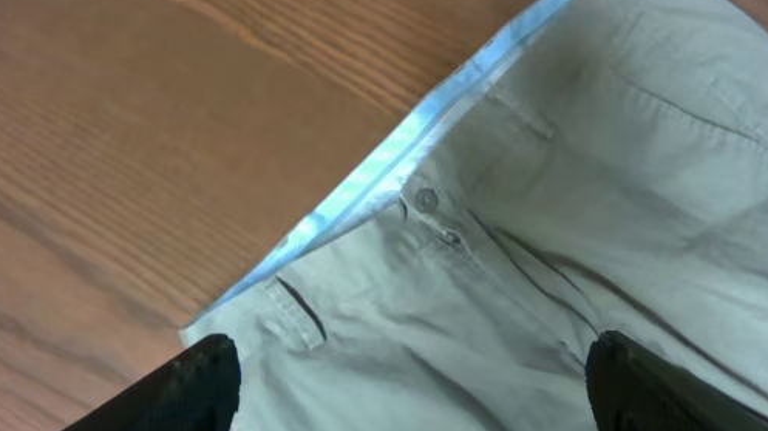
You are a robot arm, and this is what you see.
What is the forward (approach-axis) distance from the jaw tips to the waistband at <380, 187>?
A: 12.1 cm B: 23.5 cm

B

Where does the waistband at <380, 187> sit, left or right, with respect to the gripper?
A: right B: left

B

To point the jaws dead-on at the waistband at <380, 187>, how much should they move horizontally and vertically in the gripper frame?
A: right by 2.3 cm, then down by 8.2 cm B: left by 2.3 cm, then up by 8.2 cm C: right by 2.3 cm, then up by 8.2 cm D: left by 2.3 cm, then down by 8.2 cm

D

